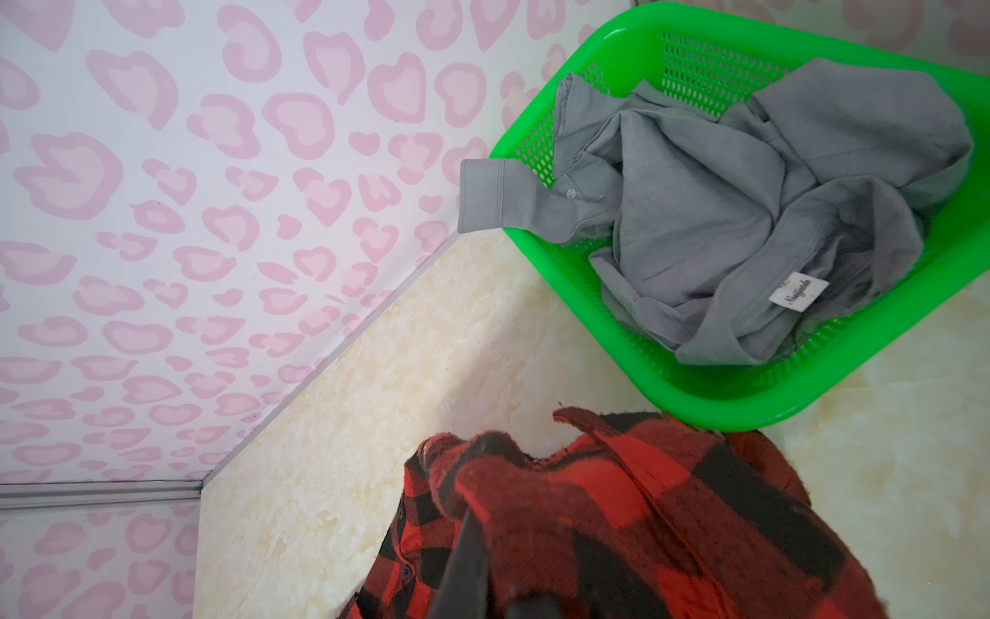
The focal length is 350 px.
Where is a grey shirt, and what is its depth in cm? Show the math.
Position in the image: (809, 185)
Opposite edges: (711, 117), (727, 364)
Span in the image = √((727 - 711)² + (364 - 117)²) = 248 px
Physical span ≈ 20.2 cm
Distance = focal length × physical span / span in the image = 350 × 20.2 / 248 = 28.5 cm
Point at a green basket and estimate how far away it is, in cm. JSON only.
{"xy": [709, 56], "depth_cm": 33.2}
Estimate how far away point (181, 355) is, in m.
0.548
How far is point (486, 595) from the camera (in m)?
0.062
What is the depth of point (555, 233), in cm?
37.6
